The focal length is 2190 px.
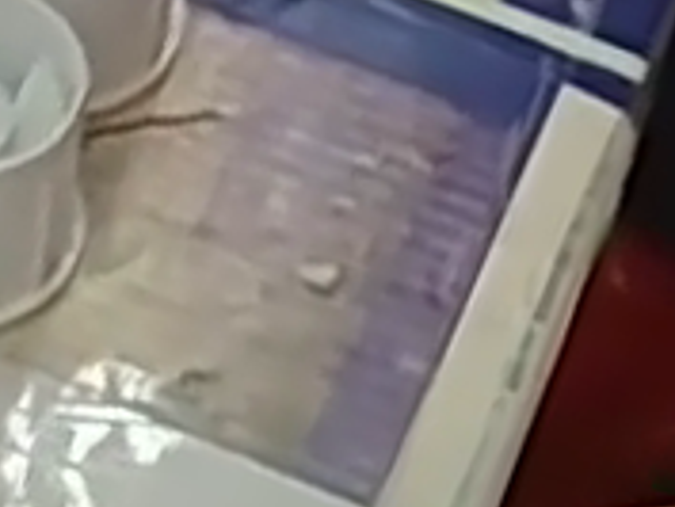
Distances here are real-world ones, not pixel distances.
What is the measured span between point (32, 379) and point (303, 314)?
2.35 inches

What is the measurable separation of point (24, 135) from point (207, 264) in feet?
0.170

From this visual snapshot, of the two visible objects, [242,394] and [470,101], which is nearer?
[242,394]

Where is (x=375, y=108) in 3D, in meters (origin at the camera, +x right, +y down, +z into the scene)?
(0.008, -0.032, 0.493)

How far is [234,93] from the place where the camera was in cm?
49.0

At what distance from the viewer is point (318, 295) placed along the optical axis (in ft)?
1.517

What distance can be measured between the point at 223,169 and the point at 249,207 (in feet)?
0.034

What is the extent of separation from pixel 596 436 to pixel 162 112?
49.3 cm

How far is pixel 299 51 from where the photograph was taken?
498 millimetres

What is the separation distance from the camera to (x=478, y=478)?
445mm

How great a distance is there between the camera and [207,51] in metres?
0.496

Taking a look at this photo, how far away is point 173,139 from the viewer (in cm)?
47.3

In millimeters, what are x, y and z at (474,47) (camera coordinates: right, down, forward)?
(31, -47, 509)

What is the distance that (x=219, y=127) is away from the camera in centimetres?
47.4

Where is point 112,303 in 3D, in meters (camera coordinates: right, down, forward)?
(-0.046, 0.010, 0.451)

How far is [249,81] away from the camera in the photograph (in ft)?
1.610

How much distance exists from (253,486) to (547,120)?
0.118m

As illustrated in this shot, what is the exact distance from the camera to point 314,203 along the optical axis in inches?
18.68

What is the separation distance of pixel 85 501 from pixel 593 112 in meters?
0.154

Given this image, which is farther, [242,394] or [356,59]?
[356,59]
